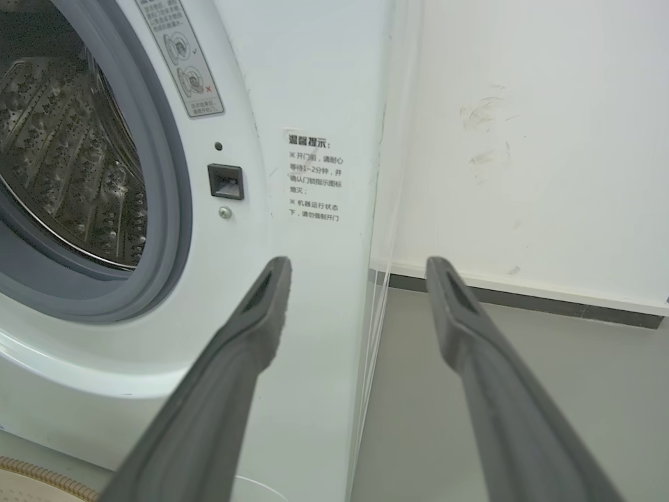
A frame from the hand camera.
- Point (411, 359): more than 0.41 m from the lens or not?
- Yes
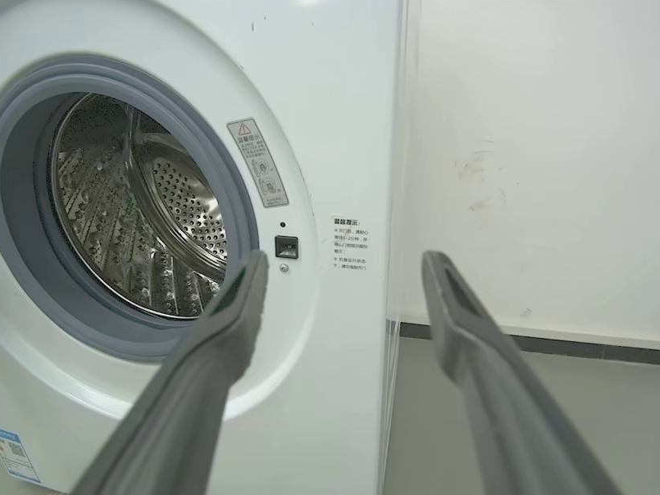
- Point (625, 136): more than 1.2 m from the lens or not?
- No
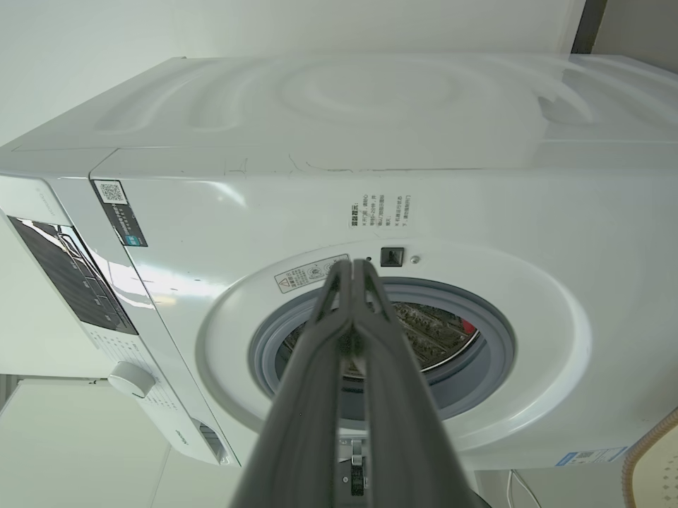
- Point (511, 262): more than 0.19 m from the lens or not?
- Yes
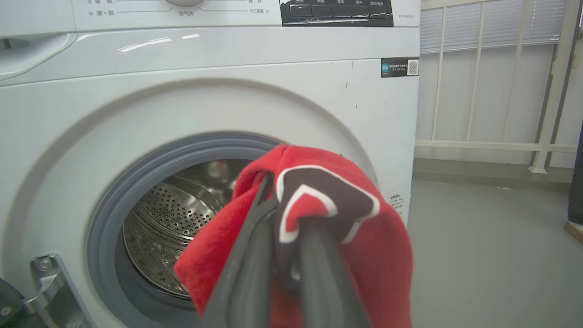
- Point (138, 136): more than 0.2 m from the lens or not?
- Yes
